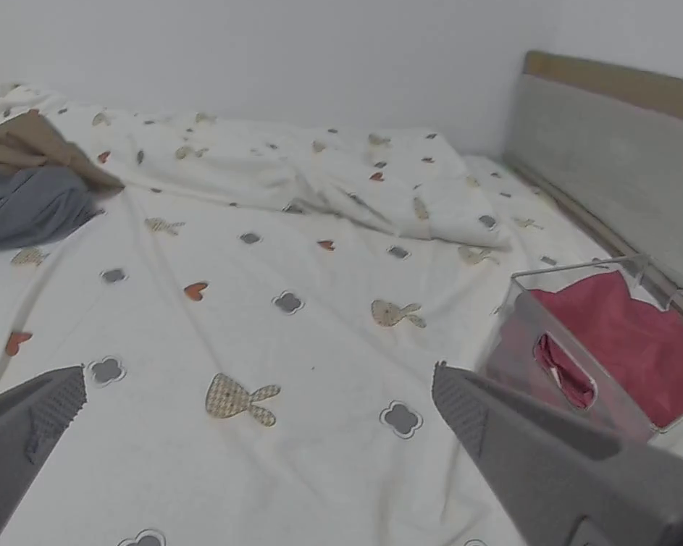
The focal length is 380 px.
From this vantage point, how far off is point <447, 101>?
126.3 cm
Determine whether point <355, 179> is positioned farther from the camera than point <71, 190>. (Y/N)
Y
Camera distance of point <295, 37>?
107.5 cm
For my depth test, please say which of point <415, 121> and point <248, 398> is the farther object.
point <415, 121>
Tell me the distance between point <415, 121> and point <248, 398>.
115.9 cm
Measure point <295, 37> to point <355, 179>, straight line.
61.7 cm
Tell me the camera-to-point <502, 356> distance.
45.2 cm
